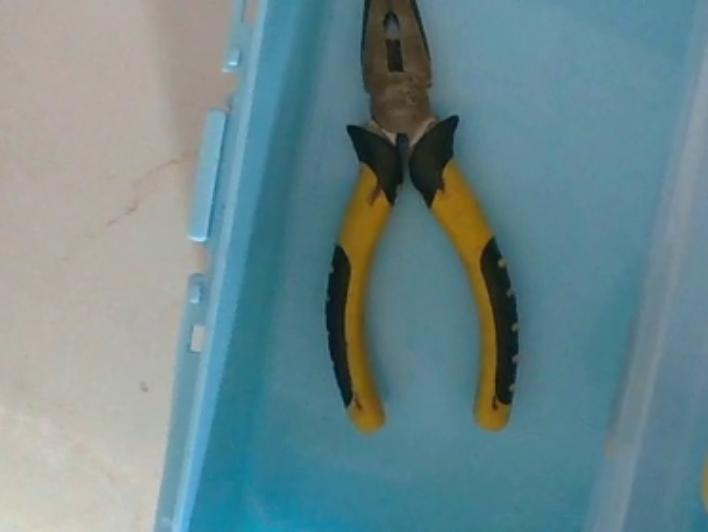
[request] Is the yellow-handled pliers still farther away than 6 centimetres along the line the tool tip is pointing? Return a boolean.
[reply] True
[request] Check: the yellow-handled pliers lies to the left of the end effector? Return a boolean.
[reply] False
